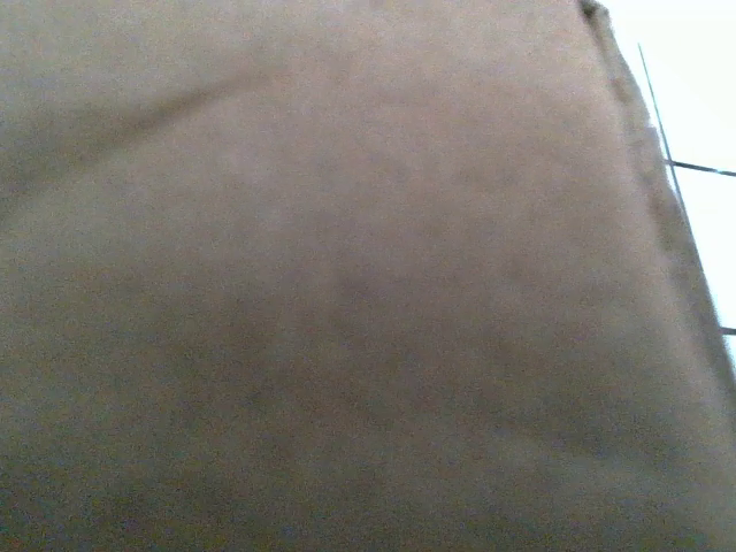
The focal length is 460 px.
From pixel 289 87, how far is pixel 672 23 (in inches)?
10.97

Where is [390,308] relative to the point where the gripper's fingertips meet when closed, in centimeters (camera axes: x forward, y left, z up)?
(9.2, -0.7, 2.3)

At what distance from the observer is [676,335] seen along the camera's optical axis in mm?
218

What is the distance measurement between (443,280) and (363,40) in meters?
0.14

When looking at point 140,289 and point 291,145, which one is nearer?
point 140,289

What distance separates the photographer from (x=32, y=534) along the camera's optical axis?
0.443ft

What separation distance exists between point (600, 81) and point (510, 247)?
0.14 m

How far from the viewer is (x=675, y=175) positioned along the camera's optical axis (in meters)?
0.26

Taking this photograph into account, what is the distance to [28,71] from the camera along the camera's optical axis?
7.37 inches

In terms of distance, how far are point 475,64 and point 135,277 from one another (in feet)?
0.69

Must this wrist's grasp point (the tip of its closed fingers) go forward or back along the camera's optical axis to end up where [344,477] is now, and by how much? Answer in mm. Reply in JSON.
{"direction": "back", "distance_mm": 24}

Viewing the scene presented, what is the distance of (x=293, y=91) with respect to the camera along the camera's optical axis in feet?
0.71

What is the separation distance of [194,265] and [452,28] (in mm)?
199

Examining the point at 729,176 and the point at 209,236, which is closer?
the point at 209,236

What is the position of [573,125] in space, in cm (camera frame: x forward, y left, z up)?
(25.5, -11.6, 8.8)

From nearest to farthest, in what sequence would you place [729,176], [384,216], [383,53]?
[384,216]
[383,53]
[729,176]

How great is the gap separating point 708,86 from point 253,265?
0.32m

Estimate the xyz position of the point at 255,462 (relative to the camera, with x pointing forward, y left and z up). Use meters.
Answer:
(0.154, 0.038, -0.062)

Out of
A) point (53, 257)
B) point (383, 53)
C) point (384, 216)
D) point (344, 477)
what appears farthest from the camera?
point (383, 53)

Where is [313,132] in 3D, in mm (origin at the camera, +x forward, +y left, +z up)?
(214, 26, 70)

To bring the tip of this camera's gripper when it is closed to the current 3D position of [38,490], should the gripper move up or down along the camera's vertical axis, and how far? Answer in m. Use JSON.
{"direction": "down", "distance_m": 0.031}

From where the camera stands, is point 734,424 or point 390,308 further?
point 734,424

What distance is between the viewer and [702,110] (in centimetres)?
28.6

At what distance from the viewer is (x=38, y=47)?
192mm

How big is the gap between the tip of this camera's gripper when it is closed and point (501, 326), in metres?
0.11

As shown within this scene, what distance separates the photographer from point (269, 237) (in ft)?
0.62

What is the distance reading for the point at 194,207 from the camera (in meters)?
0.18
